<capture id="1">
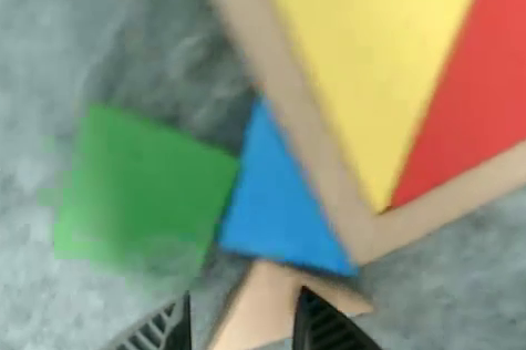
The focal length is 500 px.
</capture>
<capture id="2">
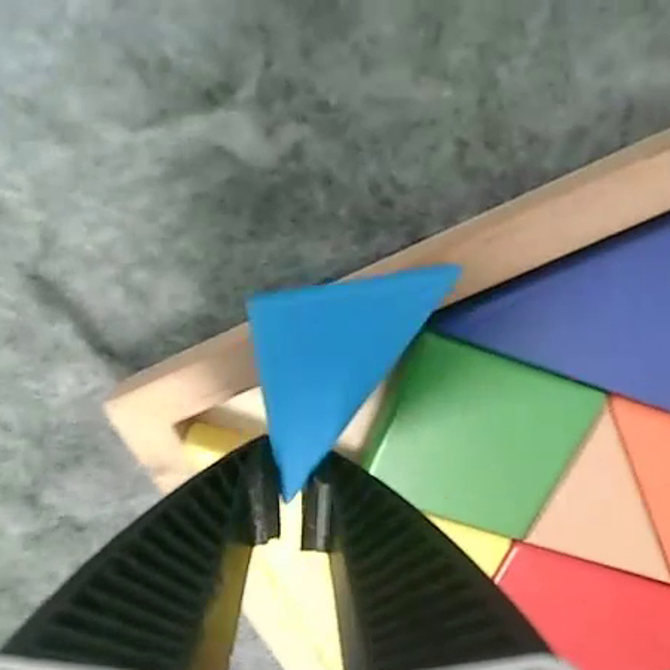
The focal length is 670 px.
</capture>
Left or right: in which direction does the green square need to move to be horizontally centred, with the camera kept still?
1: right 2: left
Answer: 2: left
